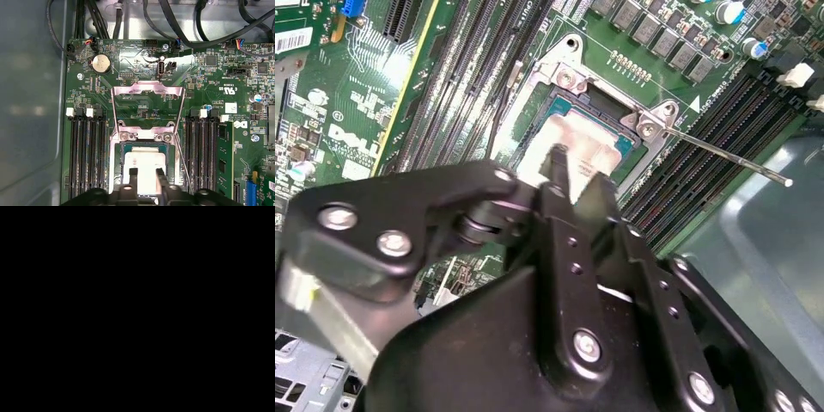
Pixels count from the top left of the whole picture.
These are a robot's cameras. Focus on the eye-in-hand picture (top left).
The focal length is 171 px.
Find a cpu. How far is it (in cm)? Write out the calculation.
Location: (148, 156)
Edges: (143, 194), (145, 147)
Size in the image = sqrt((145 - 143)^2 + (194 - 147)^2) = 47 px
Physical size ≈ 5.0 cm
Depth = focal length * physical size / size in the image = 171 * 5.0 / 47 = 18.2 cm
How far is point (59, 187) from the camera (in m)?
0.18
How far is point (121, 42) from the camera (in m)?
0.19
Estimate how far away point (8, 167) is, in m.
0.11
